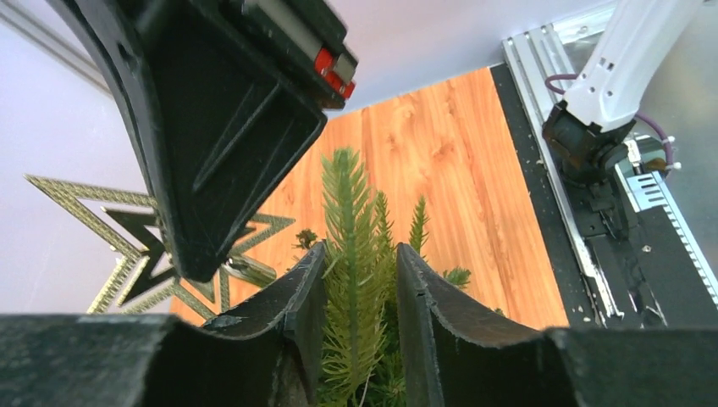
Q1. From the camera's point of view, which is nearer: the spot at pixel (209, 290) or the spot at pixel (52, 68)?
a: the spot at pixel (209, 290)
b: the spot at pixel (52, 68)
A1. a

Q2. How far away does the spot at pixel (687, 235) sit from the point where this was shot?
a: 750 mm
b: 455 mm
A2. b

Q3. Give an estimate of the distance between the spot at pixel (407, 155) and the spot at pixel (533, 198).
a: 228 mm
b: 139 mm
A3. a

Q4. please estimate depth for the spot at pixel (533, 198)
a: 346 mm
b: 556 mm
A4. b

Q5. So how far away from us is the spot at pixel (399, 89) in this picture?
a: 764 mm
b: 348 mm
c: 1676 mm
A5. a

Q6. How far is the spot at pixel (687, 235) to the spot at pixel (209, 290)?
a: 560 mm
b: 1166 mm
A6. a

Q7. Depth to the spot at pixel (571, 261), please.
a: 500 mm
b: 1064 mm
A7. a

